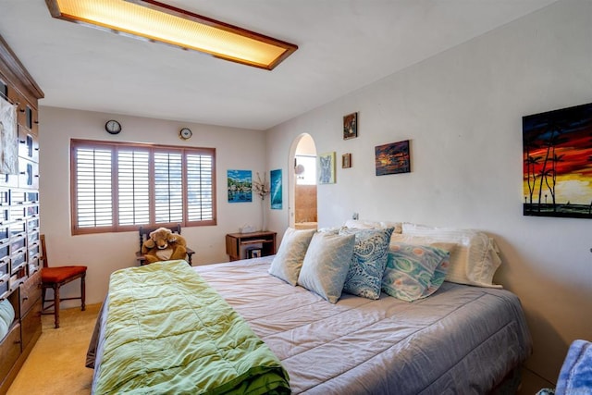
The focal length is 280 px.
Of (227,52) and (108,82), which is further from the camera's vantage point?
(108,82)

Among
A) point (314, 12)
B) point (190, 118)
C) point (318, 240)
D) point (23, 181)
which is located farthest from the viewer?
point (190, 118)

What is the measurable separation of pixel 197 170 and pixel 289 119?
1.63 m

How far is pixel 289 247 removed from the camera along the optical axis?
7.36ft

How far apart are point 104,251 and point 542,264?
452 cm

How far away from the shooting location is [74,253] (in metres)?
3.59

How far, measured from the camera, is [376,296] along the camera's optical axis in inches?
70.1

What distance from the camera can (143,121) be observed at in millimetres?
3967

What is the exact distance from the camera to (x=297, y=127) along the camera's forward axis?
13.2 ft

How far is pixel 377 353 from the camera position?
119cm

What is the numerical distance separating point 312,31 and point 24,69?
240 cm

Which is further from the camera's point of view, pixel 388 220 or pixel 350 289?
pixel 388 220

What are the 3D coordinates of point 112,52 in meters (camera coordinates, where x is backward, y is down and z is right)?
(-2.17, -1.11, -1.40)

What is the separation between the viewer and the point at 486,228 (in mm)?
2021

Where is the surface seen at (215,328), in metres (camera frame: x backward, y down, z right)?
(-1.30, 0.60, -0.37)

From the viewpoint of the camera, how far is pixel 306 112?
3820 millimetres

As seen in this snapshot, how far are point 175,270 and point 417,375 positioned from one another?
1.85 metres

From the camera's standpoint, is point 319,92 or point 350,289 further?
point 319,92

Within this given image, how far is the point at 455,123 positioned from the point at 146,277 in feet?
8.55

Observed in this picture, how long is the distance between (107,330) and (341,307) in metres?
1.19

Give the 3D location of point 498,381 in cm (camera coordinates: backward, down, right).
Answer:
(-150, 97, 107)

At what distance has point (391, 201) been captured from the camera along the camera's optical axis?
2.68 meters

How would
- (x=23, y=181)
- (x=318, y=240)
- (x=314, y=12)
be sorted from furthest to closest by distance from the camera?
(x=23, y=181) > (x=318, y=240) > (x=314, y=12)
